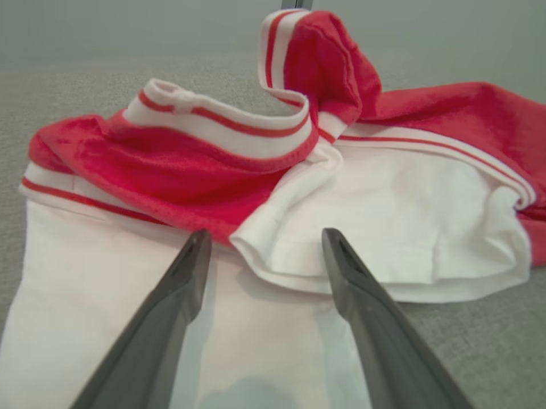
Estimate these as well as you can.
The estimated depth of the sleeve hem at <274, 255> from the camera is 10.8 centimetres.
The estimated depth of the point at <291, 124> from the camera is 11.4 centimetres.
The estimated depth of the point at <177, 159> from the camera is 10.6 centimetres.
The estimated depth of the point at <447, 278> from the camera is 10.7 centimetres.
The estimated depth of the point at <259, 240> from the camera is 9.8 centimetres.
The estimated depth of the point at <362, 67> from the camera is 13.9 centimetres.
